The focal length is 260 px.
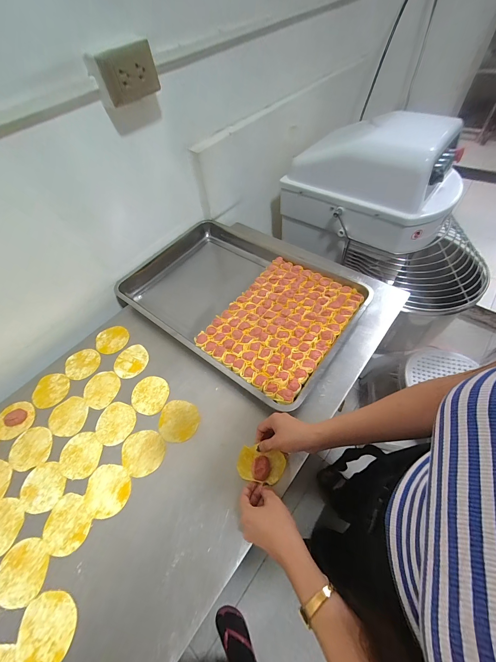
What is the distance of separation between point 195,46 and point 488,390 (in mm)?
947

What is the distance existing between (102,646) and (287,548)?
1.002ft

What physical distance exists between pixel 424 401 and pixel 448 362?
0.723 metres

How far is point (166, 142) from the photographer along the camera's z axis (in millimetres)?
670

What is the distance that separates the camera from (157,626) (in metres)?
0.371

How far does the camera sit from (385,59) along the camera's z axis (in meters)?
0.681

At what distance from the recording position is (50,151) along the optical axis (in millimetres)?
542

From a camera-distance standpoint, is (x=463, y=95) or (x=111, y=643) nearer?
(x=111, y=643)

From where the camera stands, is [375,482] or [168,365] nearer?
[168,365]

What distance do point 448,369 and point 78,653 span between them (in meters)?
1.114

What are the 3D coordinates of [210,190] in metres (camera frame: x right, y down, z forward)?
(-0.133, -0.494, 0.911)

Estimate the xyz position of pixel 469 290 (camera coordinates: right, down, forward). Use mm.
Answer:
(701, -128, 820)

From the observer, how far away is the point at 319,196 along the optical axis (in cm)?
85.7

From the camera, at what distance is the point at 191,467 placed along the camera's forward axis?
0.489m

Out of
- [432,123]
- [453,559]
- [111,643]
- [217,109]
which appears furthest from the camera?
[217,109]

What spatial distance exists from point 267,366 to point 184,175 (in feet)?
1.991

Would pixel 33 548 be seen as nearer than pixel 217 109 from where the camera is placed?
Yes

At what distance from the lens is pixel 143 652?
0.359 metres

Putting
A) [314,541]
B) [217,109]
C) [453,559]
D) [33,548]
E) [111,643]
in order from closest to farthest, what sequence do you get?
[453,559] < [111,643] < [33,548] < [217,109] < [314,541]

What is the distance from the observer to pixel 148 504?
0.456m

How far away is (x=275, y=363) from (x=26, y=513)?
0.532 metres

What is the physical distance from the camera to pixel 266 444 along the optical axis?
44.4 centimetres

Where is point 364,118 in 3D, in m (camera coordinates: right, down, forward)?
(0.381, -0.691, 0.844)
